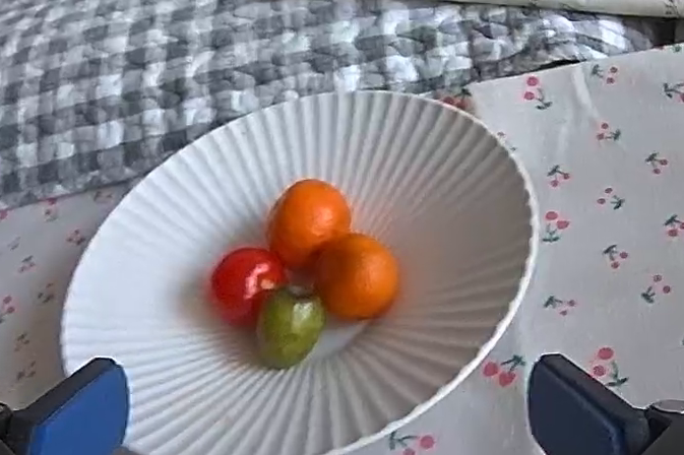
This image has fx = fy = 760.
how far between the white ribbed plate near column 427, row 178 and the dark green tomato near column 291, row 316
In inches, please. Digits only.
3.7
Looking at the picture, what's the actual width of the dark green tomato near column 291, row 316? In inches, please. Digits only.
1.0
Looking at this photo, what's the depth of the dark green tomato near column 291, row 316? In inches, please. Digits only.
12.2
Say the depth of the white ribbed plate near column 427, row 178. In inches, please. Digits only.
13.8
